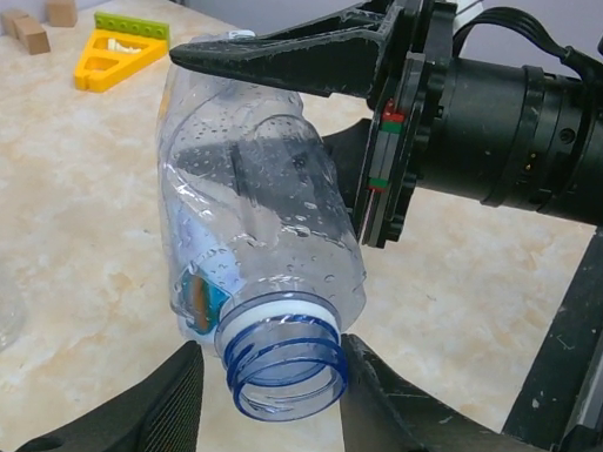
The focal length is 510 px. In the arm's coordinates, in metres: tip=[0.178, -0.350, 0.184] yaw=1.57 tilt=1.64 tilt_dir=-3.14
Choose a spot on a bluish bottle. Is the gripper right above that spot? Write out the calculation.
Bluish bottle: at (259, 223)
Spot straight below the gripper: (271, 347)
Error right in the picture ≈ -0.006 m
Error up in the picture ≈ 0.025 m
Picture right, in the arm's axes = (cos(yaw), sin(yaw)) = (cos(1.57), sin(1.57)) = (0.001, 1.000)
Picture up, in the arm's axes = (-sin(yaw), cos(yaw)) = (-1.000, 0.001)
Move = error right * picture right + error up * picture up = -0.006 * (0.001, 1.000) + 0.025 * (-1.000, 0.001) = (-0.025, -0.006) m
Target = tip + move = (0.178, -0.350) + (-0.025, -0.006) = (0.153, -0.356) m
Distance to move = sqrt((-0.025)^2 + (-0.006)^2) = 0.026 m
Lined up (within 0.02 m)? 0.026 >= 0.02, so no
